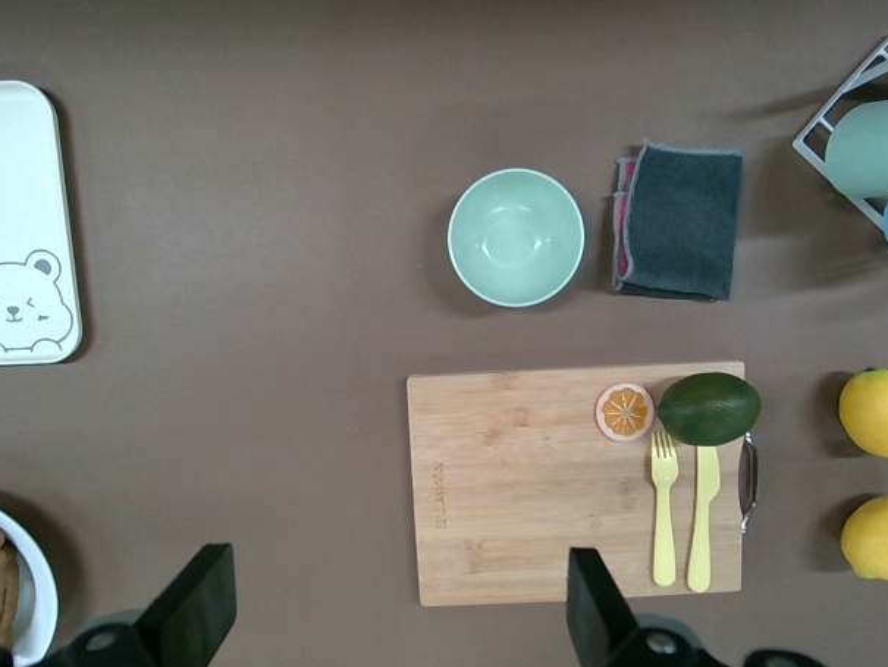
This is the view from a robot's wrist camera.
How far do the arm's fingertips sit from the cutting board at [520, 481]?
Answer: about 415 mm
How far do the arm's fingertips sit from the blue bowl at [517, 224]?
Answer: about 422 mm
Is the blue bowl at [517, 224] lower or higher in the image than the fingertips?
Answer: higher
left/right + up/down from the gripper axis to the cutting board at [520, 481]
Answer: 90 mm right and 111 mm down
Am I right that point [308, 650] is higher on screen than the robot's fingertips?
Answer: no
